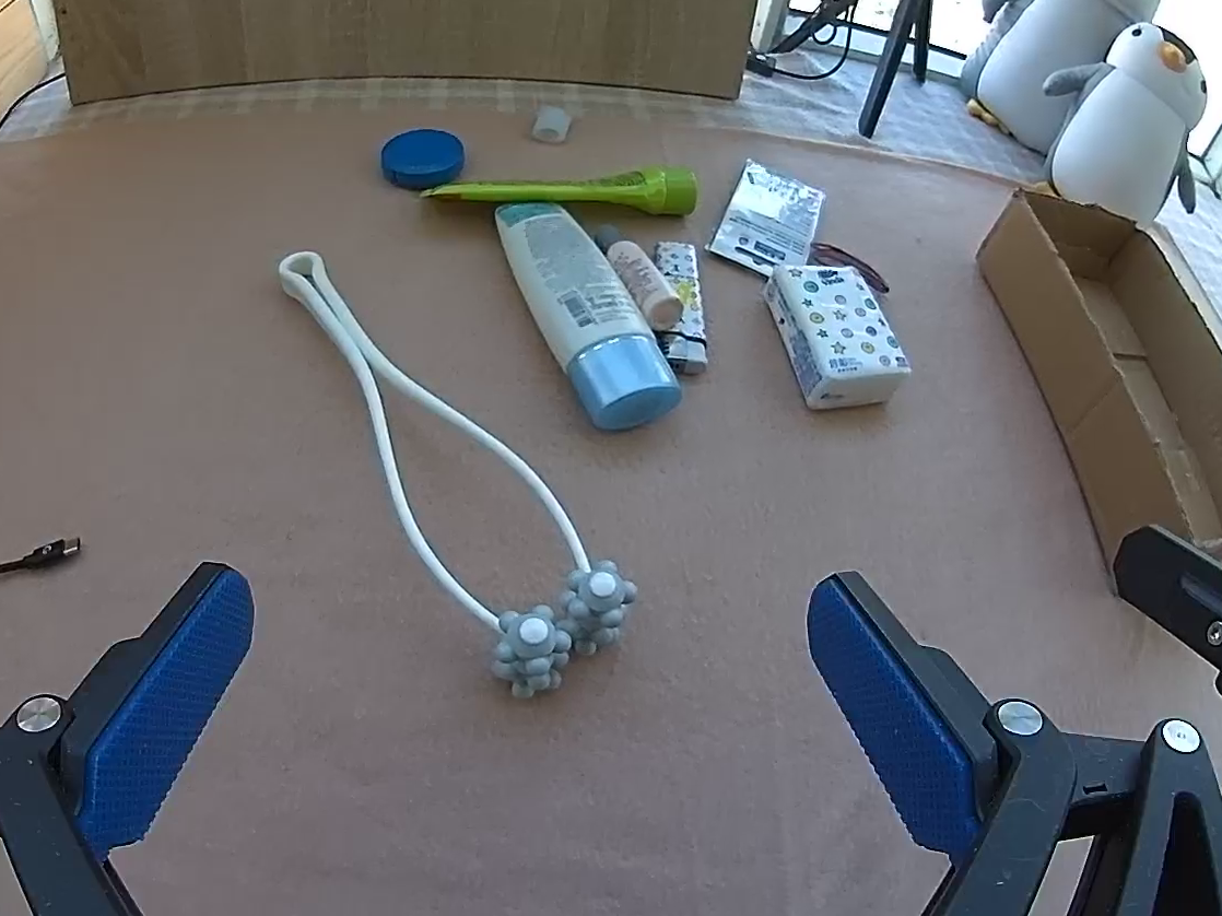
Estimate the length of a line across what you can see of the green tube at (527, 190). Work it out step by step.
Physical size ~ 15.2 cm
Edges: (426, 190), (696, 190)
Size in pixels = 696 - 426 = 270 px
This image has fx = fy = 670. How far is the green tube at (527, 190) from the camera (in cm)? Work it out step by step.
Distance from the camera = focal length * physical size / size in pixels = 670 * 15.2 / 270 = 37.7 cm
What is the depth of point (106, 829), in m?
0.05
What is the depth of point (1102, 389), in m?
0.27
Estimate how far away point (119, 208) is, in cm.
36.3
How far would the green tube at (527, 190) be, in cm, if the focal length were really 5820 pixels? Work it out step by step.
Distance from the camera = focal length * physical size / size in pixels = 5820 * 15.2 / 270 = 327.6 cm
